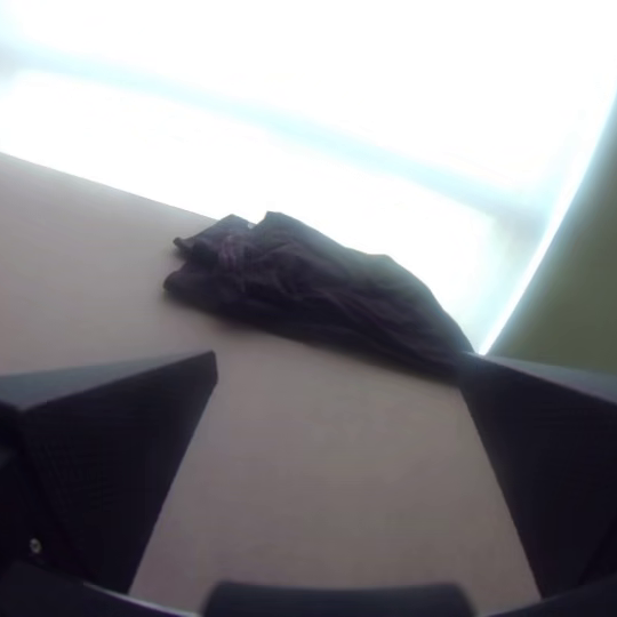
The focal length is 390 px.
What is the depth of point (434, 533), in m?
0.202
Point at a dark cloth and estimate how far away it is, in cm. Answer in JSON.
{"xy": [322, 285], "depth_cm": 41.0}
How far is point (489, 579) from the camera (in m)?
0.172
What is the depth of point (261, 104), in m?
0.594
